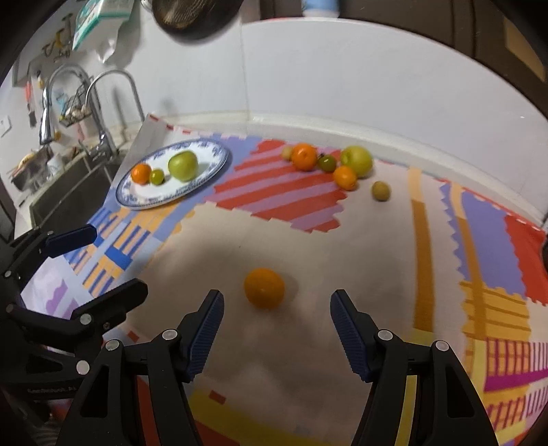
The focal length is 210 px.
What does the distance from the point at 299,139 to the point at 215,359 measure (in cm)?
35.3

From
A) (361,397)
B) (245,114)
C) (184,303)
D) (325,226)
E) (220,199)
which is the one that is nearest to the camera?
(361,397)

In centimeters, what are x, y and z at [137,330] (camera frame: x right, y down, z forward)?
(-13.5, 9.1, 15.6)

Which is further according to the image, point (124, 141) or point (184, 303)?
point (124, 141)

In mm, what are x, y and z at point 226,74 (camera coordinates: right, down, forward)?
(-96, -308, 307)

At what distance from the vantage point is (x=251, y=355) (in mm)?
147

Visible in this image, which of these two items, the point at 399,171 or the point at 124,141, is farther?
the point at 124,141

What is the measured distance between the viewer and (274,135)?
0.363 metres

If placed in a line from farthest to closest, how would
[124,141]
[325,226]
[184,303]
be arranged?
[124,141], [325,226], [184,303]

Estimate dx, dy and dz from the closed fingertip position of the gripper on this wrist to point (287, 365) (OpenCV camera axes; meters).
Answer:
(0.007, 0.063, 0.012)

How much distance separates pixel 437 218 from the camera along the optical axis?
0.767ft

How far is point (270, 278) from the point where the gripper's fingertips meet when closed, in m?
0.035

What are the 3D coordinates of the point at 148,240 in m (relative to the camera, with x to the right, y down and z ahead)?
(-0.162, 0.005, 0.231)

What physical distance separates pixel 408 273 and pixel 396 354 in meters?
0.156

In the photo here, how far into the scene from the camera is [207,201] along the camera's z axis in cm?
27.1

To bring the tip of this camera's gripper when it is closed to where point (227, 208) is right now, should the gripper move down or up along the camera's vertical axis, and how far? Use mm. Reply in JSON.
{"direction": "up", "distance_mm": 71}

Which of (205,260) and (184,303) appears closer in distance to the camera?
(184,303)

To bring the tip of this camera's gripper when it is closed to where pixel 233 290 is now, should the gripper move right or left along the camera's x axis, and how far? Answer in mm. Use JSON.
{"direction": "left", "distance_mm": 41}

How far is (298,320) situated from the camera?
0.166 metres

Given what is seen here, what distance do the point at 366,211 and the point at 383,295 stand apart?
113mm

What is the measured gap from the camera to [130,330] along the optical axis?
0.510 feet

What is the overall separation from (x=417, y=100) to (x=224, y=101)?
356 mm

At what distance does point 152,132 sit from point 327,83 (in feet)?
1.219

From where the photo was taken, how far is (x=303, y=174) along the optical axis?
0.990 ft

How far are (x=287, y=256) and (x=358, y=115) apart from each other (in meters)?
0.262

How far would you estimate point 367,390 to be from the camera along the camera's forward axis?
12.1 cm

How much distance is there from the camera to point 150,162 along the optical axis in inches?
14.15
